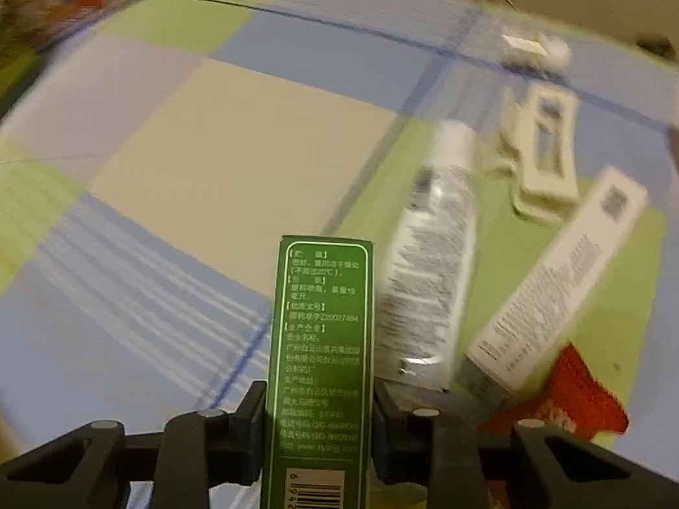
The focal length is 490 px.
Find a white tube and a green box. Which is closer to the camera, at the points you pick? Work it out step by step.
White tube: at (433, 258), depth ≈ 21.9 cm
Green box: at (323, 374), depth ≈ 13.0 cm
Comparison: 13.0 < 21.9
Answer: green box
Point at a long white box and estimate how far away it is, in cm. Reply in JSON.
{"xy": [554, 289], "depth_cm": 17.2}
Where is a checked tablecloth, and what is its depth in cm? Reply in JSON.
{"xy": [216, 153], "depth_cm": 28.7}
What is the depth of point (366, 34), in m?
0.327
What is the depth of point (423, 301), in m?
0.213
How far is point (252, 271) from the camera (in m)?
0.243
